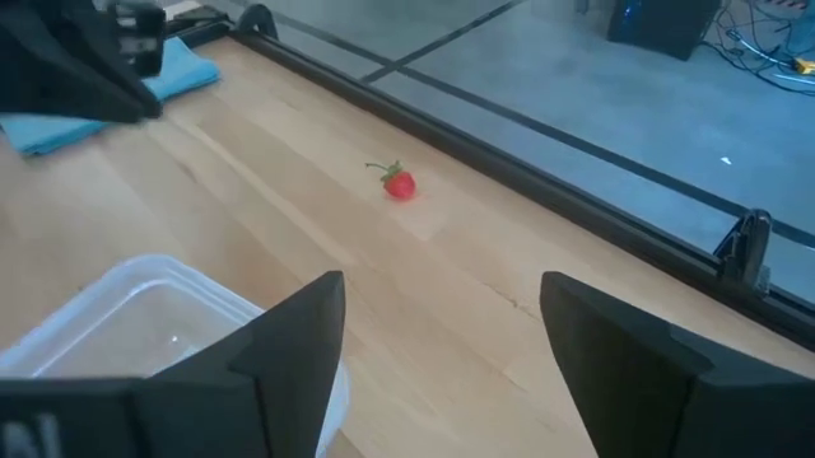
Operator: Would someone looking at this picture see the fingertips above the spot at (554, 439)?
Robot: yes
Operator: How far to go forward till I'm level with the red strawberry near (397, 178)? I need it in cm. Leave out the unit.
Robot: 28.7
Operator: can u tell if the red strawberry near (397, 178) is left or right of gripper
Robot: left
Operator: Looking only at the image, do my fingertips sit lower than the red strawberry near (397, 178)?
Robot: yes
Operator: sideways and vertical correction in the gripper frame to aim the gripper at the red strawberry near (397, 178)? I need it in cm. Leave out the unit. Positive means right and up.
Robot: -2.0, -3.7
